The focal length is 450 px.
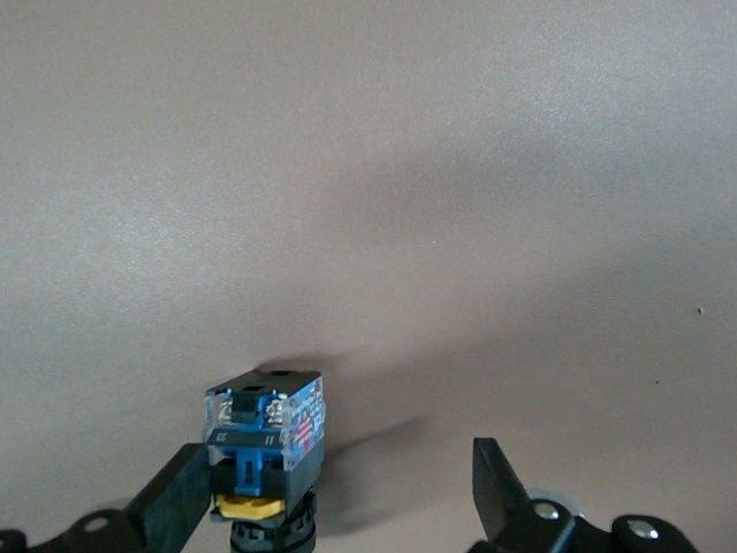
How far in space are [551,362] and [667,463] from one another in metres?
0.070

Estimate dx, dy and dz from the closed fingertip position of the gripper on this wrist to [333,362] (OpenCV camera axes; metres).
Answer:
(-0.005, -0.031, 0.010)

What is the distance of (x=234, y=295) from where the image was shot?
0.168m

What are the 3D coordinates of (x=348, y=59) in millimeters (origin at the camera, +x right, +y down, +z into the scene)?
(-8, -79, 158)

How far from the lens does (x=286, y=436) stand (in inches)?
5.44

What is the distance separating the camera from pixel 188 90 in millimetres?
157

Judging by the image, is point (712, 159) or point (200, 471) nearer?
point (200, 471)

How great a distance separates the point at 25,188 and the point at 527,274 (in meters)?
0.188

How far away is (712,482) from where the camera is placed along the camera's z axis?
0.621 feet

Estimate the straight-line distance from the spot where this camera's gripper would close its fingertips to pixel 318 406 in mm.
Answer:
19

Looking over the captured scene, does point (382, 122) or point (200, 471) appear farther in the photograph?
point (382, 122)

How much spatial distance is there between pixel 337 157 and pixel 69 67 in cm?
9.8

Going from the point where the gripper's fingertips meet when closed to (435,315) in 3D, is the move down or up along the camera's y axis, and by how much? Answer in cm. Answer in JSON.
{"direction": "up", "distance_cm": 4.9}

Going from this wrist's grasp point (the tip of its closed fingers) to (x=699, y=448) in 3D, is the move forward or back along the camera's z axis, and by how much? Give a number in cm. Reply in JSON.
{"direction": "forward", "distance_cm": 2.3}

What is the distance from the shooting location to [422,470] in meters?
0.183

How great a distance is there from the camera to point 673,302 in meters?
0.177

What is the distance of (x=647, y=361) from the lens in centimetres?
18.0

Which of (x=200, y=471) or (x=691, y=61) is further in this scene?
(x=691, y=61)

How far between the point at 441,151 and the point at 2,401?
0.192 metres

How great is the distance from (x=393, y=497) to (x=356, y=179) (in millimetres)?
129

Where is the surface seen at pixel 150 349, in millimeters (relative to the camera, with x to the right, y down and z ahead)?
(-85, 26, 170)

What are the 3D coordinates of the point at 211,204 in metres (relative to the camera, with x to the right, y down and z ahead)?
(-0.059, -0.028, 0.163)

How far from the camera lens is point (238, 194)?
0.163m

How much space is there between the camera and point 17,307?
0.542 feet

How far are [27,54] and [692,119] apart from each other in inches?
9.47
